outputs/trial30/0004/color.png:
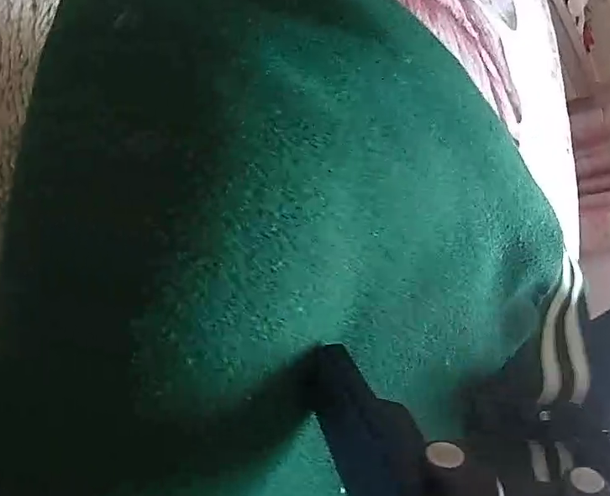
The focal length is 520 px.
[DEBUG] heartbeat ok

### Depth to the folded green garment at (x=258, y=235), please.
108 mm

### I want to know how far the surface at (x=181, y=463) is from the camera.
93 mm

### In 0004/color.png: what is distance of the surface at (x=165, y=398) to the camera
93 mm

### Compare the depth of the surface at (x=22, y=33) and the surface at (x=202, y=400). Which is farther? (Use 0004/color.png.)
The surface at (x=22, y=33)

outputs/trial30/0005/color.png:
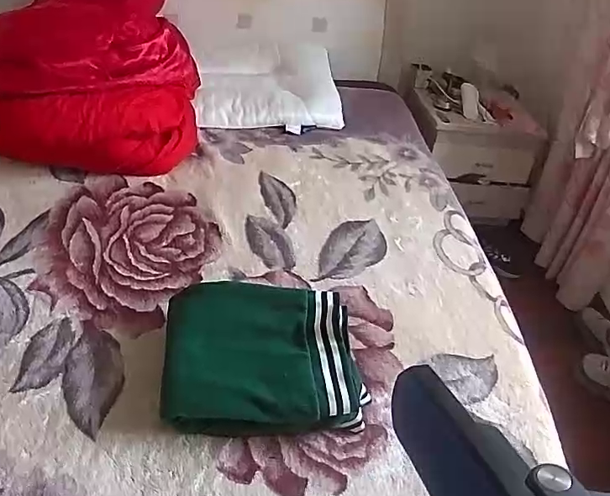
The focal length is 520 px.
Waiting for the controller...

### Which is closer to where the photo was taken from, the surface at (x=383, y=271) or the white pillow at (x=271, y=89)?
The surface at (x=383, y=271)

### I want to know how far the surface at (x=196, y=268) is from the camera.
1036 mm

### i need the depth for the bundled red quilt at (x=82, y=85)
1091 mm

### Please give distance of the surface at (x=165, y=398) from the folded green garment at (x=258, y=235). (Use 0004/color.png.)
38 mm

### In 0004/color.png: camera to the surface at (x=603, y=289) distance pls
1361 mm

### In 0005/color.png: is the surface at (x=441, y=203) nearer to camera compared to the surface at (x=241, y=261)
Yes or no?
No

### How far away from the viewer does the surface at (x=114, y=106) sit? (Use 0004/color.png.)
103 mm

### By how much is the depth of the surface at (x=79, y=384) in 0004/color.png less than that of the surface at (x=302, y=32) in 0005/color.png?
1571 mm

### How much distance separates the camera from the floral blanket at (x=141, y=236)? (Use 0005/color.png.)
1089 mm

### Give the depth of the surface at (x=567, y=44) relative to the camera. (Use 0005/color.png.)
1745 mm

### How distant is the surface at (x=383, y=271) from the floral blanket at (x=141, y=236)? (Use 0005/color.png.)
531 mm

